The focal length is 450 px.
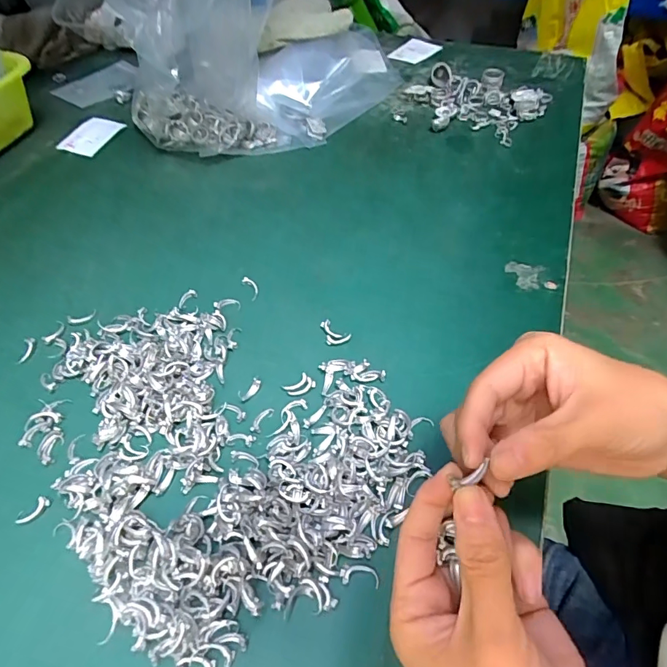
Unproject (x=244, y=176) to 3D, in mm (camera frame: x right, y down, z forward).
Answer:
(-100, -177, 506)

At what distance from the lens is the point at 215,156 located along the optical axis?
51.9 cm

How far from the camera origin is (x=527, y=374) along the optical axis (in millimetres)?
211

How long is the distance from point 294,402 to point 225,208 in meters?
0.252

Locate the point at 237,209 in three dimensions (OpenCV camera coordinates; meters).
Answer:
(-0.101, -0.131, 0.474)

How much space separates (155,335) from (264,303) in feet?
0.304

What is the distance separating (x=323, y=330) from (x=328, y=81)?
1.264 ft

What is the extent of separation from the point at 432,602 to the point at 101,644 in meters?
0.187

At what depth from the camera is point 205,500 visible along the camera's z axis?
290mm

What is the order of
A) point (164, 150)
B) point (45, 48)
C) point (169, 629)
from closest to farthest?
point (169, 629) < point (164, 150) < point (45, 48)

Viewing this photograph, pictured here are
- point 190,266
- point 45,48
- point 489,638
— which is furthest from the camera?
point 45,48

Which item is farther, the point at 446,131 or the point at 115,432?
the point at 446,131

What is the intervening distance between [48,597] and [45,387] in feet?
0.485

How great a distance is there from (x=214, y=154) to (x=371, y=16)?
1391 mm

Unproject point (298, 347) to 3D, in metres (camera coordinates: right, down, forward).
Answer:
(-0.028, 0.011, 0.362)

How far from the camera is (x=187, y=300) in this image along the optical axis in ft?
1.273

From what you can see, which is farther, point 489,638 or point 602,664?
point 602,664

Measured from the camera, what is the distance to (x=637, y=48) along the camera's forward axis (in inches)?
52.78

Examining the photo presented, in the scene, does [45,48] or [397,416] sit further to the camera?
[45,48]

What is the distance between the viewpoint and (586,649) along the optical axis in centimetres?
31.7

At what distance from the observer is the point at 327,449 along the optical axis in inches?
11.99

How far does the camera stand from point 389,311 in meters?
0.379

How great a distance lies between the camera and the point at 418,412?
32.2 cm
